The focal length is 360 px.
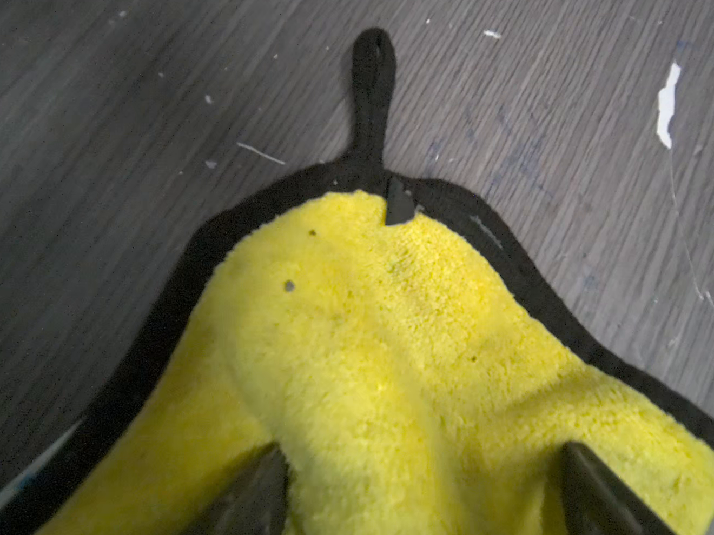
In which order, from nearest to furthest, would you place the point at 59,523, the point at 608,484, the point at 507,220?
1. the point at 608,484
2. the point at 59,523
3. the point at 507,220

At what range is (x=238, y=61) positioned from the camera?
13.0cm

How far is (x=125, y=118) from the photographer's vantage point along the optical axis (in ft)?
0.424

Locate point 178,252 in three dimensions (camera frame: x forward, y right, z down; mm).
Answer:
(121, -53, -5)

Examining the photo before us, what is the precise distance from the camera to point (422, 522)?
0.080 meters

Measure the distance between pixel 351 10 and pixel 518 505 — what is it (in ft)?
0.504

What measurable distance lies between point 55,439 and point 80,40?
11.5 cm

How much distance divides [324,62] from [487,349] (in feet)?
0.344

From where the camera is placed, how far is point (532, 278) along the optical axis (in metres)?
0.110

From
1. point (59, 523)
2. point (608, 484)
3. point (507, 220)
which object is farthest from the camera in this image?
point (507, 220)

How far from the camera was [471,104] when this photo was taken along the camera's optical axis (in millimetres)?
123

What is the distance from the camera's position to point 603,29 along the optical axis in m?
0.124

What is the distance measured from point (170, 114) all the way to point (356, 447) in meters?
0.112

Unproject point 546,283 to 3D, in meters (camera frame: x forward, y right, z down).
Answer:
(0.111, 0.063, 0.005)

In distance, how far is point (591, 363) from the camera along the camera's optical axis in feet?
0.330

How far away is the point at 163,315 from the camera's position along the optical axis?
11.8 centimetres

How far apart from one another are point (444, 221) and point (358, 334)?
1.69 inches

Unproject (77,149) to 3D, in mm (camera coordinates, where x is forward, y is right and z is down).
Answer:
(129, -84, -34)

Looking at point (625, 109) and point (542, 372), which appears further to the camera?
point (625, 109)

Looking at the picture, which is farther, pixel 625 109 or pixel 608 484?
pixel 625 109

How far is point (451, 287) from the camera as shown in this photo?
3.99 inches

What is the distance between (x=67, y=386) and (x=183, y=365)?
0.132 ft
